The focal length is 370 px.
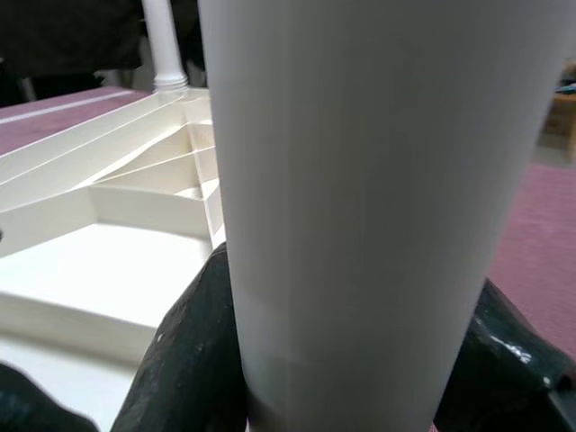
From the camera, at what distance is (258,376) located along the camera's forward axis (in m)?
0.060

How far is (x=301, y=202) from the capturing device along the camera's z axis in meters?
0.054

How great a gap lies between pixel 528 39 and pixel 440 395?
0.055 metres

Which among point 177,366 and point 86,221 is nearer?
point 177,366

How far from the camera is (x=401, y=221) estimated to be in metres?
0.053

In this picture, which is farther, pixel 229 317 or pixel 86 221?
pixel 86 221

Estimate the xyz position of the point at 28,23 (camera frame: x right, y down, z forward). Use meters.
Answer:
(-0.586, -0.422, 0.817)

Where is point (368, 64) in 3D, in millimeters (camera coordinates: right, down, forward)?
(10, -18, 44)

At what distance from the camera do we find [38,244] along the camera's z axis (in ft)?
0.807

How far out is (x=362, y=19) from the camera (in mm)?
41

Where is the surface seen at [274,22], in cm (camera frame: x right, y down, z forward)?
(-0.2, -2.3, 4.4)

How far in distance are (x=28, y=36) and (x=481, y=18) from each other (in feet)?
3.475

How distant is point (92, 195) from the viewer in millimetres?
261

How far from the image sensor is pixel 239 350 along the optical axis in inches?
2.43

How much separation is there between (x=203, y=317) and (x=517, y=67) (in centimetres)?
5.7

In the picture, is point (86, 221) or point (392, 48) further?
point (86, 221)

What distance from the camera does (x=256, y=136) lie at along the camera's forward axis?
53 mm

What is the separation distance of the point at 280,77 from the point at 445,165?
0.025 meters

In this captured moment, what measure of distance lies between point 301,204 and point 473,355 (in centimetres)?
3.7

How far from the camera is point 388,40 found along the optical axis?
1.66 inches
